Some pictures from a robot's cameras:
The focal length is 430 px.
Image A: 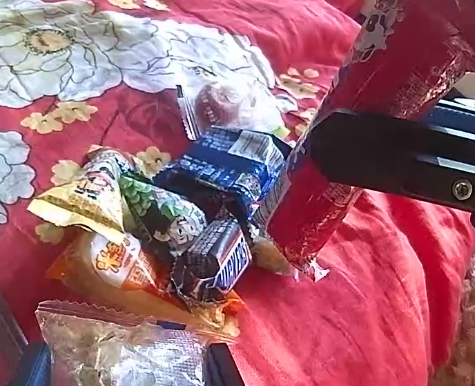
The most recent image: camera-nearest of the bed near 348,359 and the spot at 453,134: the spot at 453,134
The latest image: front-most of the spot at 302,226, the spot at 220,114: the spot at 302,226
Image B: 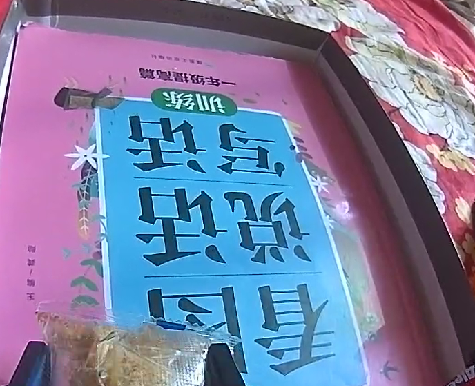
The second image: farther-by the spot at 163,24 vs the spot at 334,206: 1.5 in
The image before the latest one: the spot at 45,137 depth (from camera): 10.0 in
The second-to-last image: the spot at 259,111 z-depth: 13.0 in
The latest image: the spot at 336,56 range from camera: 11.7 in
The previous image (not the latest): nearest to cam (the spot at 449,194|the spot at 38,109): the spot at 449,194
